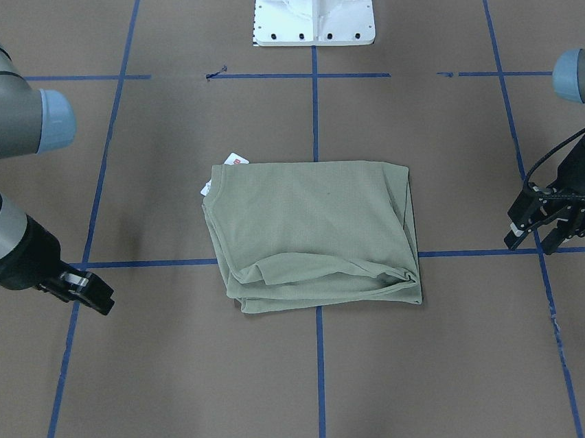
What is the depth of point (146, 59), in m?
0.999
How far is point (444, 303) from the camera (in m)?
0.811
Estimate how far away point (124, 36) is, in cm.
101.6
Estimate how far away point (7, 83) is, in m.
0.551
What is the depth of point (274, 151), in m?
0.920
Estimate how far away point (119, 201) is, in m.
0.856
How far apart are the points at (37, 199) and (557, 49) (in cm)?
110.3
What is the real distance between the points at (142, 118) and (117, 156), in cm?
9.3
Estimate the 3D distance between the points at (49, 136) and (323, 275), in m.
0.434
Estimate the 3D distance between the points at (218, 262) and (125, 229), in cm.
18.2
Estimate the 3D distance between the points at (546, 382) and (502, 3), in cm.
83.2
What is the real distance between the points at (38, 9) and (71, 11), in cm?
6.9
